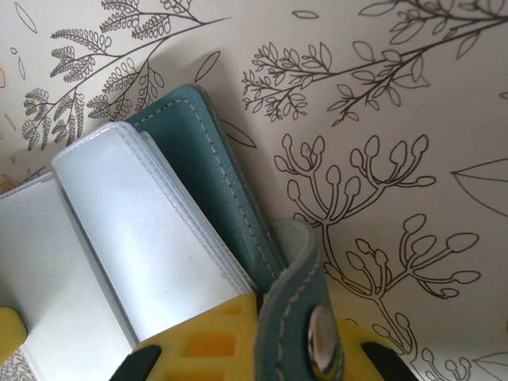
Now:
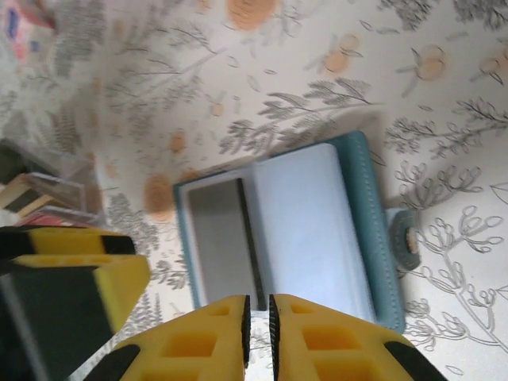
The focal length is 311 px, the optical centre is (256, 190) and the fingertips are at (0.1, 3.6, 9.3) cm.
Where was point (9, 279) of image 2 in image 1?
out of view
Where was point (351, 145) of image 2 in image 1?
[185, 115]
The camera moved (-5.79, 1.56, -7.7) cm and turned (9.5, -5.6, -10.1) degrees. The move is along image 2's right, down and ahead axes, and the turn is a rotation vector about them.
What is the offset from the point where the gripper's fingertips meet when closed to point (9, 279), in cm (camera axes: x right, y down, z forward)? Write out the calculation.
In image 1: out of view, so can't triangulate
Estimated depth: about 12.5 cm
Right of the camera: about -10.1 cm
Down from the camera: about 3.6 cm
Offset = (right, down, depth) - fingertips = (-10.1, 3.6, 12.5) - (0.1, 3.6, 9.3) = (-10.2, 0.0, 3.2) cm
Would closing now pinch that exact spot? no
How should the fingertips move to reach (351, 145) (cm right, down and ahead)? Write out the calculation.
In image 1: (185, 115)
Lens distortion: small
With the camera's turn undone = (185, 115) rotated by (-9.5, 5.6, 10.1) degrees = (227, 160)
Disparity in x = 227 - 351 = -124 px
Pixels from centre = 227 - 256 = -29 px
Depth = (focal length * move right - pixels from centre * move ahead) / disparity = (311 * (-5.79) - (-29) * (-7.7)) / (-124) = (-1800.69 - 223.3) / (-124) = -2023.99 / (-124) = 16.3 cm
Right of the camera = (x - centre x) * depth / focal length = (351 - 256) * 16.3 / 311 = 5.0 cm
Down from the camera = (y - centre y) * depth / focal length = (145 - 190) * 16.3 / 311 = -2.4 cm
Offset = (right, down, depth) - fingertips = (5.0, -2.4, 16.3) - (0.1, 3.6, 9.3) = (4.9, -6.0, 7.0) cm
Would closing now pinch that exact spot? no
